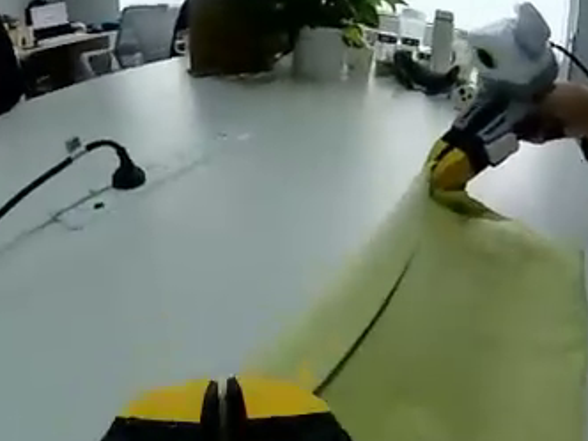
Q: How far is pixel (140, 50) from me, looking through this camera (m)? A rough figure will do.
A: 2.03 m
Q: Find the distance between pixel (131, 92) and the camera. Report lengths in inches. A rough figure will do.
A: 28 in
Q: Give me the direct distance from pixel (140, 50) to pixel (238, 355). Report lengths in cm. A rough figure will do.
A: 234 cm
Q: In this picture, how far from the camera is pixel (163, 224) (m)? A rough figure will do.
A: 0.32 m
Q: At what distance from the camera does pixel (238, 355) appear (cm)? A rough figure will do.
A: 21 cm
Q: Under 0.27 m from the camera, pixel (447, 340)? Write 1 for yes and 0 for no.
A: 1
